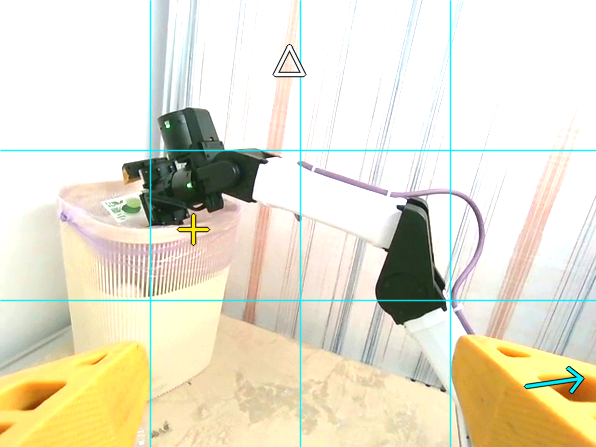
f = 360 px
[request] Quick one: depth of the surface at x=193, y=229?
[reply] approx. 498 millimeters
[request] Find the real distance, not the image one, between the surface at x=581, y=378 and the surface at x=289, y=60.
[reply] approx. 760 millimeters
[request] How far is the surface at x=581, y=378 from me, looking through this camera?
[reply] approx. 69 millimeters
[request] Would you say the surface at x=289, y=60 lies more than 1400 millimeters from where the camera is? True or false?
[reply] false
